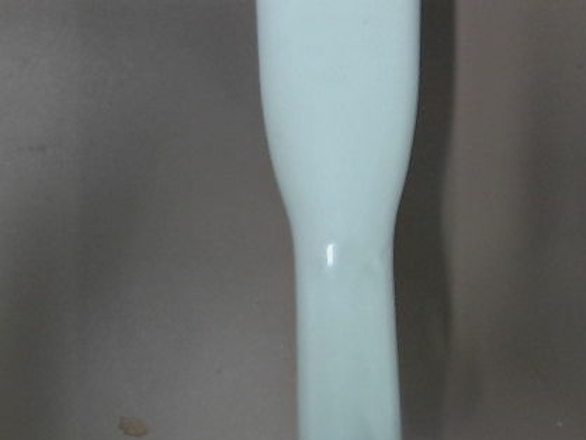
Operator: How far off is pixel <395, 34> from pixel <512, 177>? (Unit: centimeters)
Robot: approximately 8.7 cm
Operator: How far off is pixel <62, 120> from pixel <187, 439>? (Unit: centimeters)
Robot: approximately 11.7 cm
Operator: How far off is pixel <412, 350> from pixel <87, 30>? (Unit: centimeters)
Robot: approximately 15.1 cm
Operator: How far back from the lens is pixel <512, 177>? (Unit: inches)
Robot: approximately 8.7 in
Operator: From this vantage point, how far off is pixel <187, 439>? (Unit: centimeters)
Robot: approximately 22.8 cm
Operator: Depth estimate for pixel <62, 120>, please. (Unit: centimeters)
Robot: approximately 21.6 cm
